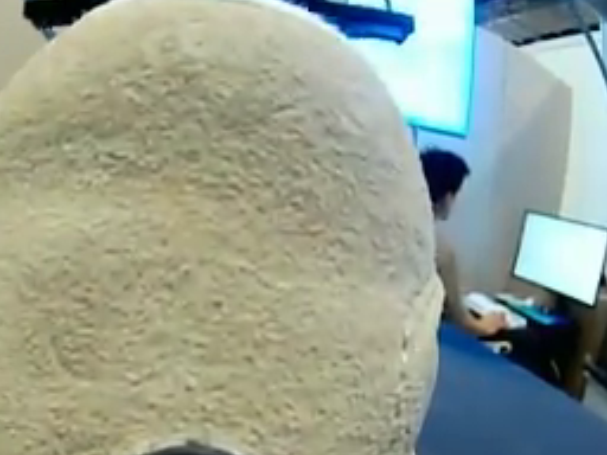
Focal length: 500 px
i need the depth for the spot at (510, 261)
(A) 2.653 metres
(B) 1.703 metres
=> A
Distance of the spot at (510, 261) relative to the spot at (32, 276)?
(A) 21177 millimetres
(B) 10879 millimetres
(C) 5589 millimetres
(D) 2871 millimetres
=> D
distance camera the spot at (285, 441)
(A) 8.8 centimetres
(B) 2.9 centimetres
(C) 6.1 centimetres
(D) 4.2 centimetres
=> C
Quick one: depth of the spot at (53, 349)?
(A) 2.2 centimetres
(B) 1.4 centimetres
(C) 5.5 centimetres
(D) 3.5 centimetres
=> C
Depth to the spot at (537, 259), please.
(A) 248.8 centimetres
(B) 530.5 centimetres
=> A
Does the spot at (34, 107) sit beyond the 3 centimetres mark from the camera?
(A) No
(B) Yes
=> B
